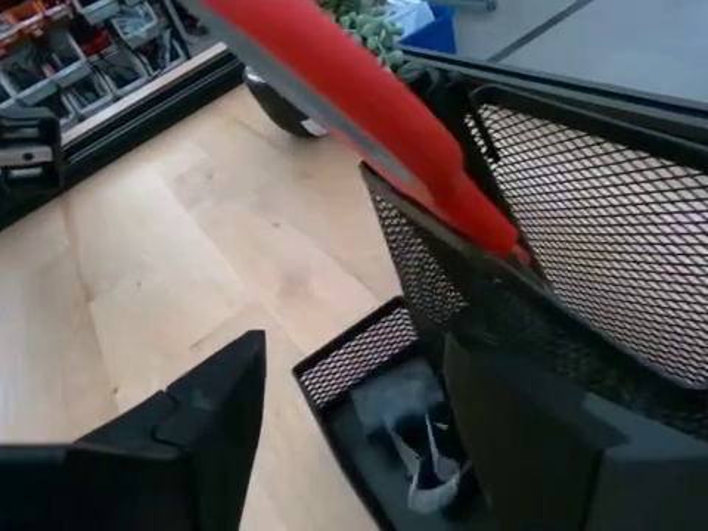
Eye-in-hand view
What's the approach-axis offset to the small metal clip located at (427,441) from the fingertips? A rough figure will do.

0.04 m

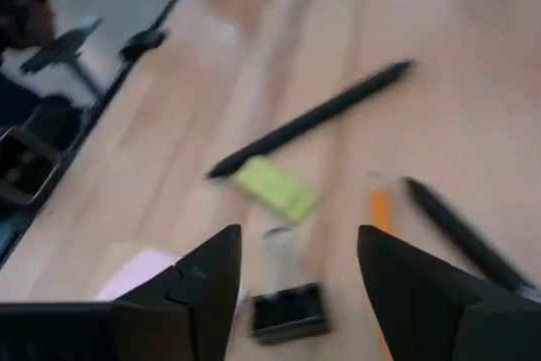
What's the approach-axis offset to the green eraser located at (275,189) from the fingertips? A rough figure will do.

0.07 m

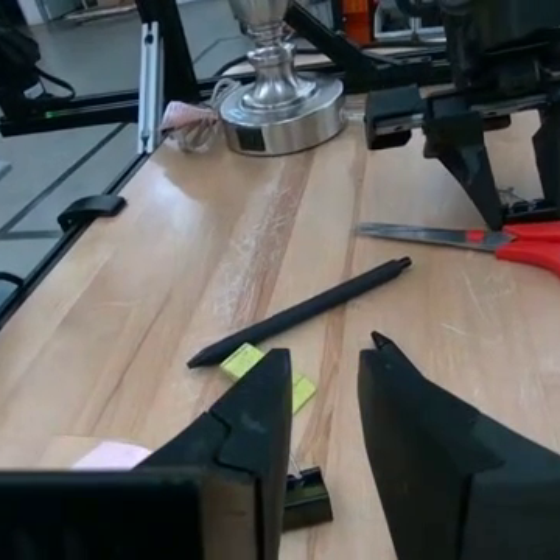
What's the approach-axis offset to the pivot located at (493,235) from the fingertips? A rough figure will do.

0.20 m

